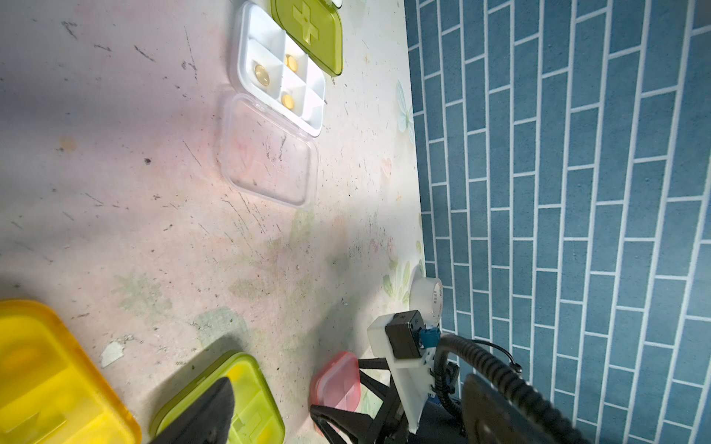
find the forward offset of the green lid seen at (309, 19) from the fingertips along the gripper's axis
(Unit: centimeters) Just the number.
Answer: 25.6
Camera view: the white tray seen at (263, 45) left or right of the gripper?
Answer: left
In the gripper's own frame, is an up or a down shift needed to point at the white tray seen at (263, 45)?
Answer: up
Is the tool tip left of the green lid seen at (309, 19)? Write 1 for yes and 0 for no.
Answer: 0
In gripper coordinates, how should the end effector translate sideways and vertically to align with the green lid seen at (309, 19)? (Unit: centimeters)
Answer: 3.8 to the left, 15.9 up
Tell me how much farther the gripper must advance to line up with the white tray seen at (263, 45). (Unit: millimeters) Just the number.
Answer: 201
